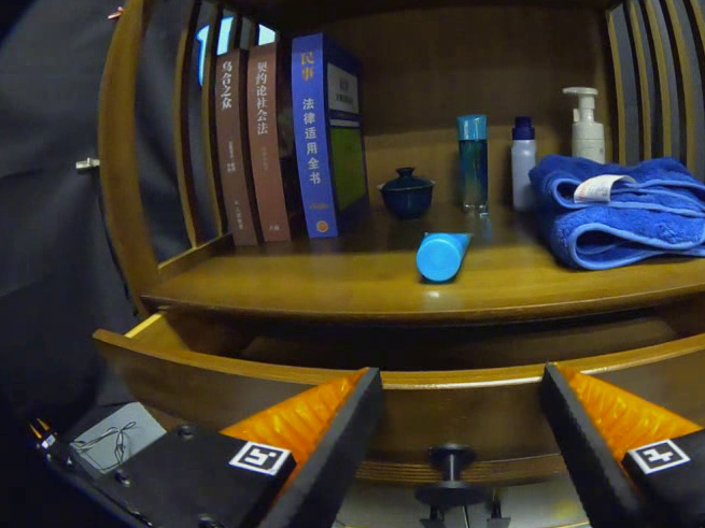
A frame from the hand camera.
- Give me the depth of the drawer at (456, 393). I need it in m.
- ~0.135 m
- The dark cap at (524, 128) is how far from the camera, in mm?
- ~363 mm
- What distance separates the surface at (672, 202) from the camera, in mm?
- ~180 mm
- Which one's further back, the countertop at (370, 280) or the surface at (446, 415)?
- the countertop at (370, 280)
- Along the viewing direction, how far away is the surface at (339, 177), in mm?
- ~415 mm
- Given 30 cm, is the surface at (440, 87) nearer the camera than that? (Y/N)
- N
